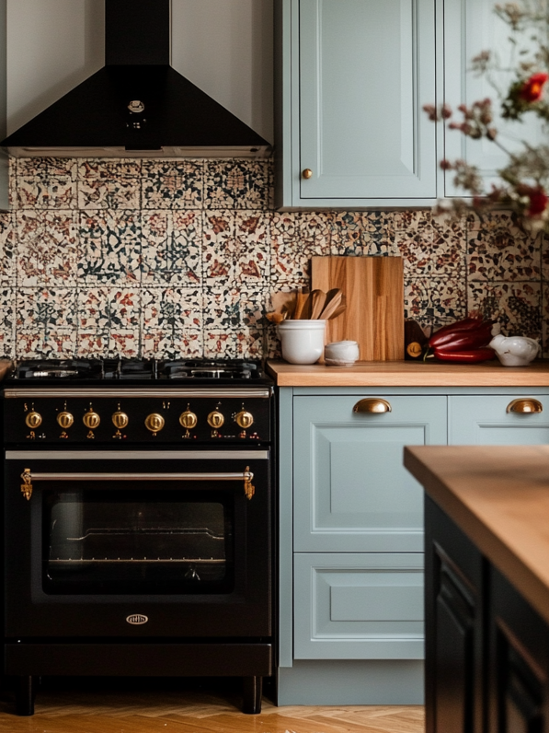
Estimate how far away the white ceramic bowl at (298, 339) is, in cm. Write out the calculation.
Edges: (276, 330), (325, 330)
True span ≈ 15.5 cm
Apparent span = 325 - 276 = 49 px
Focal length ≈ 1060 px
Depth = focal length · true span / apparent span = 1060 · 15.5 / 49 = 335.3 cm
